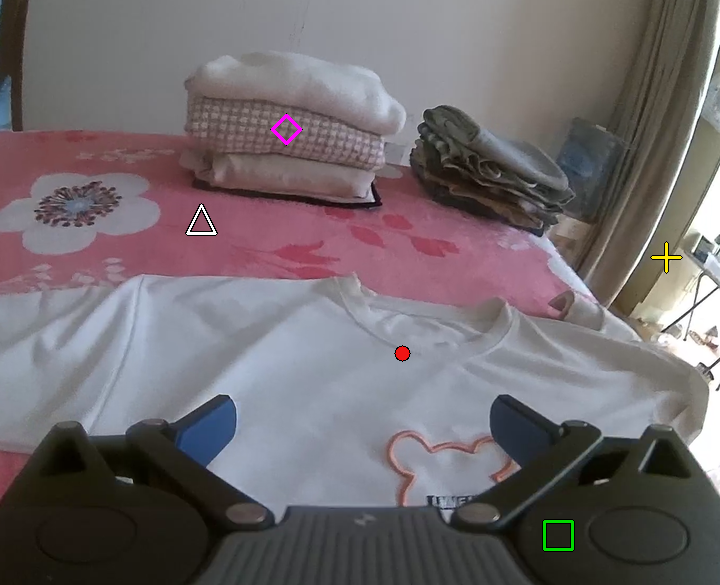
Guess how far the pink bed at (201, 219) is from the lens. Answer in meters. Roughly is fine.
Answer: 0.46
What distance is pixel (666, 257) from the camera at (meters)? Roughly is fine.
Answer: 1.41
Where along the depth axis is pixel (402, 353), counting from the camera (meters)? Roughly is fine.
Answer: 0.36
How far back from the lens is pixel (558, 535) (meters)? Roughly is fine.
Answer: 0.05
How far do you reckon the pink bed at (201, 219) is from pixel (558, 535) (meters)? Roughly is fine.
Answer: 0.49
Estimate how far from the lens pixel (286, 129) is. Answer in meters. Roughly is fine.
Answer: 0.49
